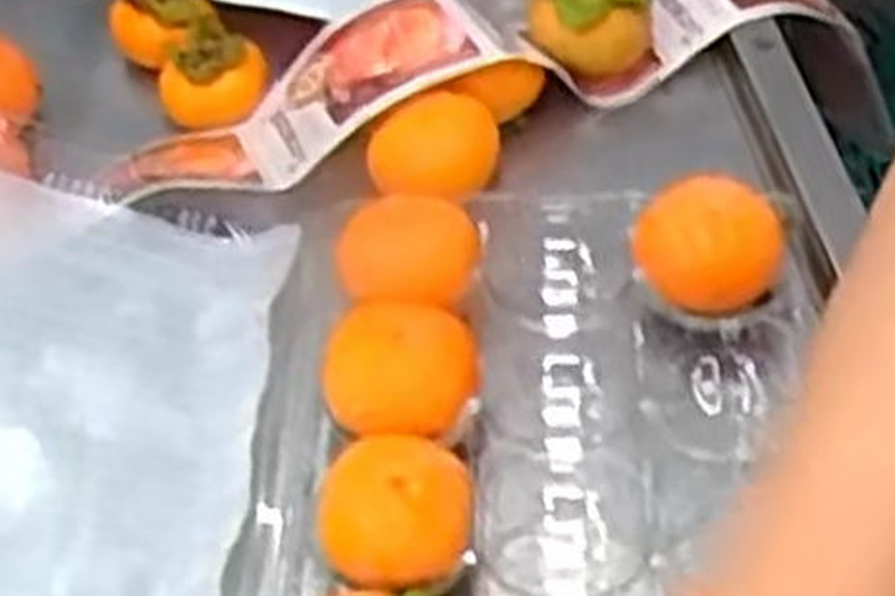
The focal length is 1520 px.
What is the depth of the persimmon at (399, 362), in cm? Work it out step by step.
Edges: (320, 370), (479, 370)
True span: about 5.3 cm
Span in the image = 479 - 320 = 159 px
Distance = focal length * true span / span in the image = 1520 * 5.3 / 159 = 50.7 cm
